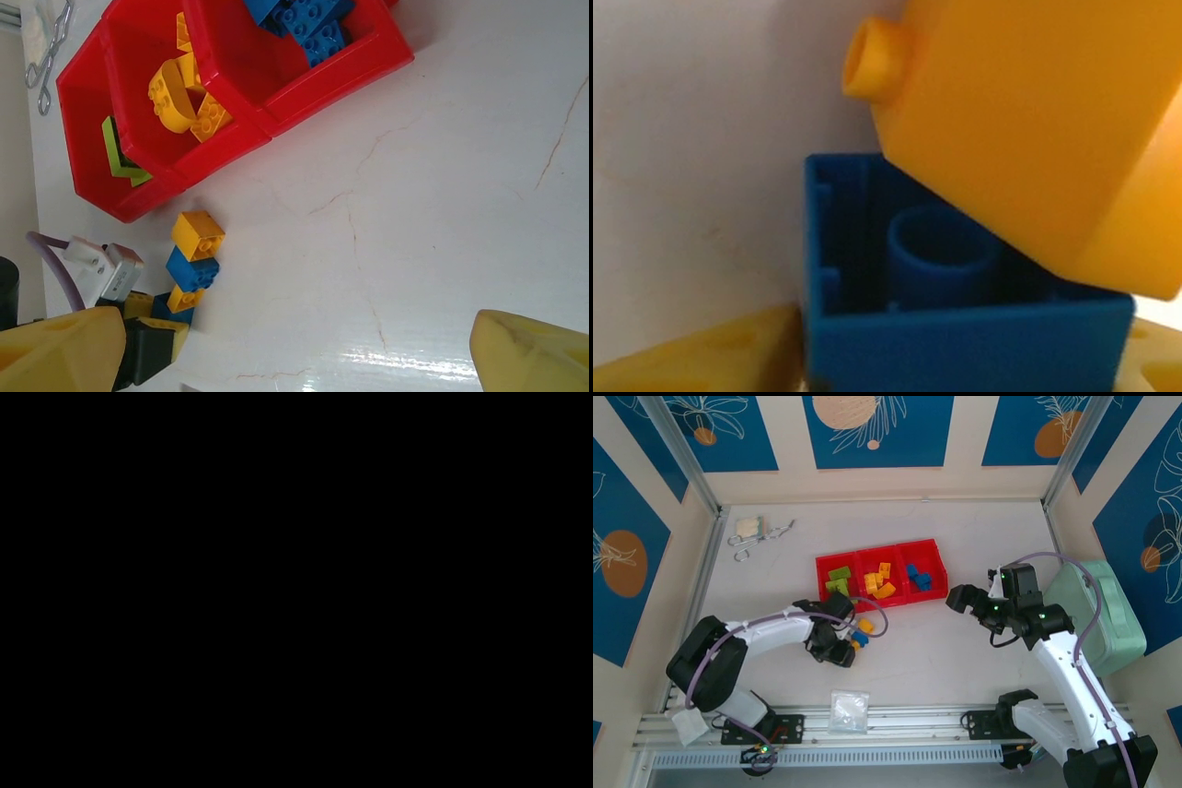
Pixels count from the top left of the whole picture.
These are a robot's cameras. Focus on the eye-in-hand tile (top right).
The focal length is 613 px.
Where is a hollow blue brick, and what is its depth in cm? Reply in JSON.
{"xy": [962, 356], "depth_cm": 6.0}
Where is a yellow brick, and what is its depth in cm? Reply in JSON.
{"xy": [1070, 123], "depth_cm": 5.5}
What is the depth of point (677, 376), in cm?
7.1
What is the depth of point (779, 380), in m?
0.075
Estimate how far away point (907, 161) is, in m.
0.064
